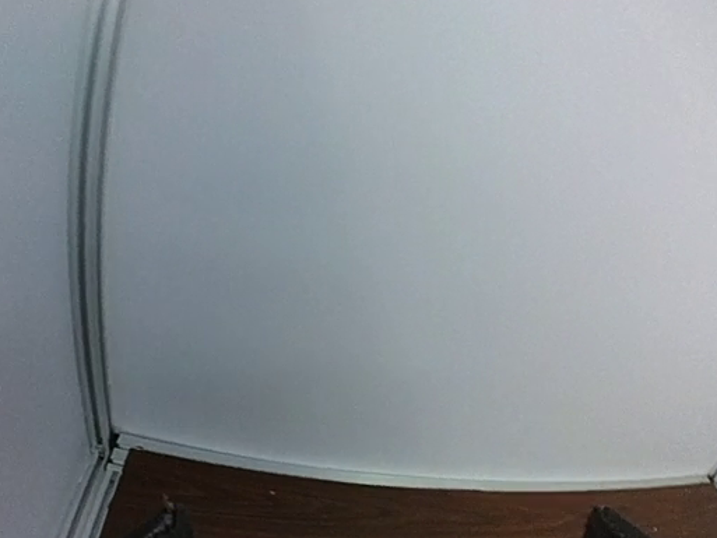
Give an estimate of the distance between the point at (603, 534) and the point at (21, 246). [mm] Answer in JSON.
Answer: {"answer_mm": 438}
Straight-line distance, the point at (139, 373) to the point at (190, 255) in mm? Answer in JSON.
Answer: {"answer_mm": 186}
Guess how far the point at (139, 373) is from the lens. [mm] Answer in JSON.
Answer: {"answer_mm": 551}
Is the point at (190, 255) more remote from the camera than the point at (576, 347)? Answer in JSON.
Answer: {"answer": false}
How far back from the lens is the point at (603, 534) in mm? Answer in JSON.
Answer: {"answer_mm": 77}
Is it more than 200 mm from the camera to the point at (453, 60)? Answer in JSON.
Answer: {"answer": true}
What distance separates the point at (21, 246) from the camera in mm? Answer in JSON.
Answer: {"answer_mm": 338}
